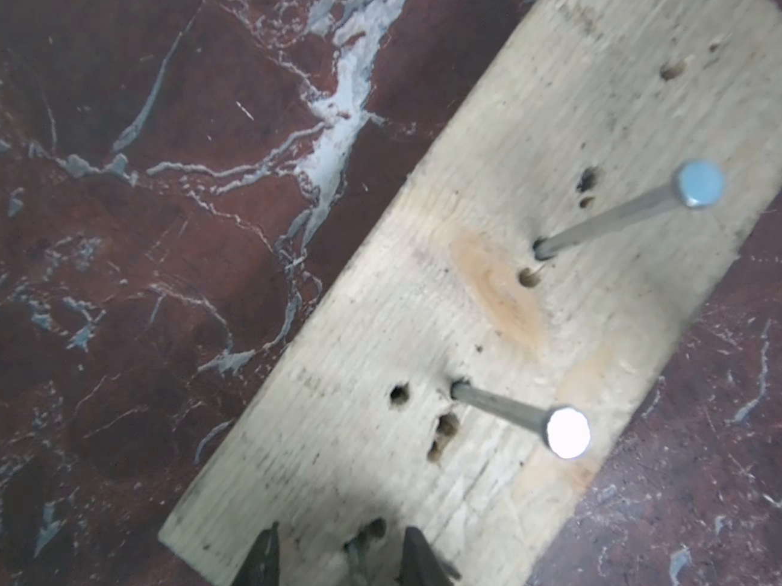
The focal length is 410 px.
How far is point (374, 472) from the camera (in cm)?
10.0
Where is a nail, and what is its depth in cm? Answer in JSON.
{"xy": [696, 187], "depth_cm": 6.0}
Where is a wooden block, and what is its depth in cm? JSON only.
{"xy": [652, 67], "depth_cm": 10.7}
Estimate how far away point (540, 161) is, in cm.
10.5
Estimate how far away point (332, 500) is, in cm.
9.9
